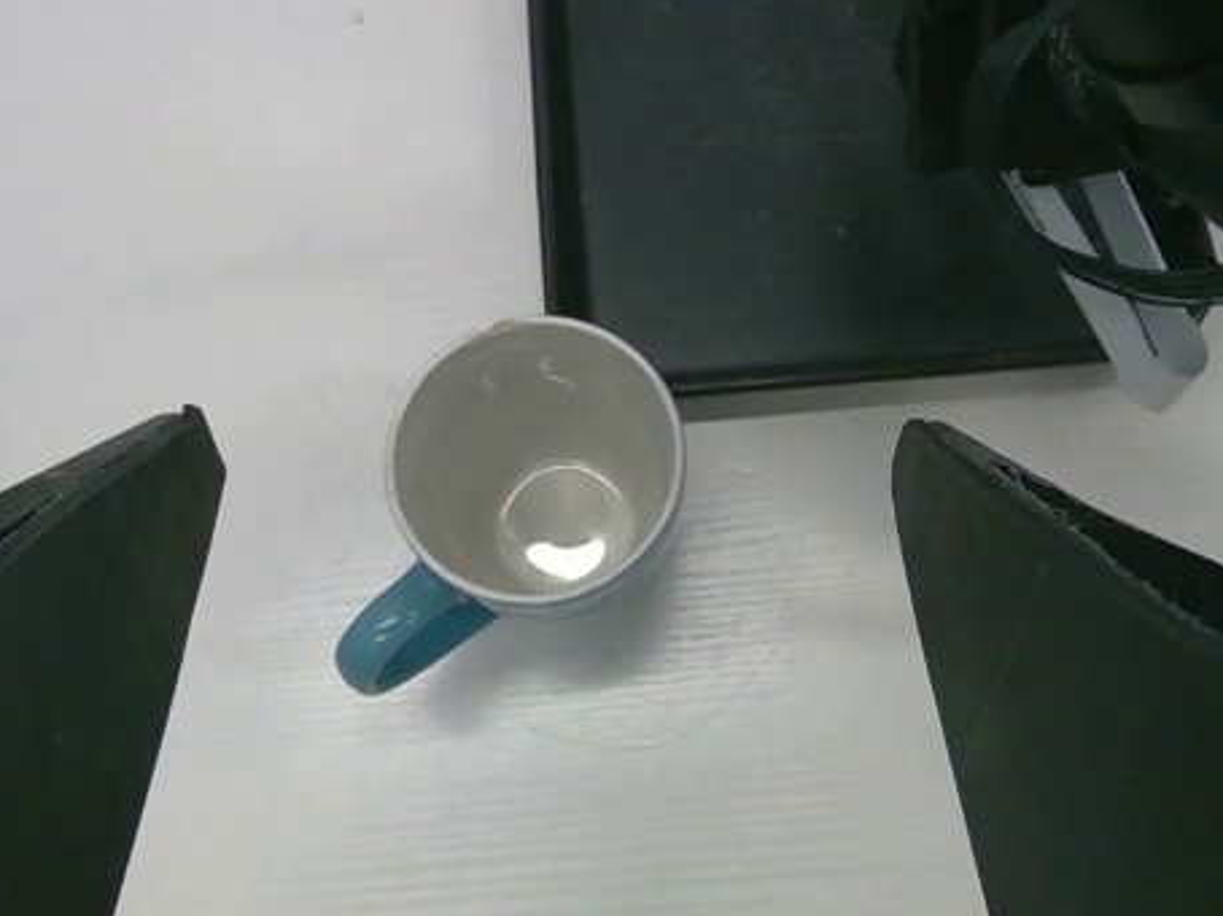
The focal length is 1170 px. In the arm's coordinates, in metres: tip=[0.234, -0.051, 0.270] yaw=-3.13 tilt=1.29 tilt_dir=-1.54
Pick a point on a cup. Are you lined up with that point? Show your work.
Cup: at (534, 432)
Spot straight below the gripper: (640, 666)
Offset right in the picture ≈ -0.033 m
Offset up in the picture ≈ 0.070 m
Picture right, in the arm's axes = (cos(yaw), sin(yaw)) = (cos(-3.13), sin(-3.13)) = (-1.000, -0.012)
Picture up, in the arm's axes = (-sin(yaw), cos(yaw)) = (0.012, -1.000)
Move = offset right × picture right + offset up × picture up = -0.033 × (-1.000, -0.012) + 0.070 × (0.012, -1.000) = (0.034, -0.070) m
Goal = tip + move = (0.234, -0.051) + (0.034, -0.070) = (0.268, -0.121) m
Distance to move = √(0.034² + (-0.070)²) = 0.078 m
Lined up (within 0.02 m)? 0.078 ≥ 0.02, so no
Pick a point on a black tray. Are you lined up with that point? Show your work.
Black tray: at (790, 268)
Spot straight below the gripper: (640, 666)
Offset right in the picture ≈ 0.058 m
Offset up in the picture ≈ 0.146 m
Picture right, in the arm's axes = (cos(yaw), sin(yaw)) = (cos(-3.13), sin(-3.13)) = (-1.000, -0.012)
Picture up, in the arm's axes = (-sin(yaw), cos(yaw)) = (0.012, -1.000)
Move = offset right × picture right + offset up × picture up = 0.058 × (-1.000, -0.012) + 0.146 × (0.012, -1.000) = (-0.056, -0.147) m
Goal = tip + move = (0.234, -0.051) + (-0.056, -0.147) = (0.178, -0.198) m
Distance to move = √((-0.056)² + (-0.147)²) = 0.157 m
Lined up (within 0.02 m)? 0.157 ≥ 0.02, so no
